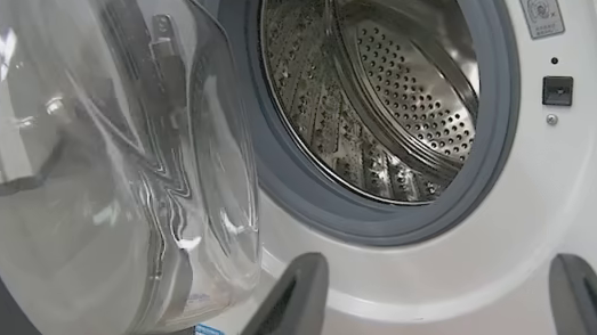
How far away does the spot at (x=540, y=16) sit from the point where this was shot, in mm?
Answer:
Approximately 391 millimeters.
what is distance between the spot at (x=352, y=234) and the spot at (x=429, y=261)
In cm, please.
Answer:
It comes to 9.0 centimeters.
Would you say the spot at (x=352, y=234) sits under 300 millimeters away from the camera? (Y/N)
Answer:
N
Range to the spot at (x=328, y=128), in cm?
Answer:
It's 87.9 centimeters away.
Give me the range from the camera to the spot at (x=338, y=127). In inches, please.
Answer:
35.4 inches, roughly.
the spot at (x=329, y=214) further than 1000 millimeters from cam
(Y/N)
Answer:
N
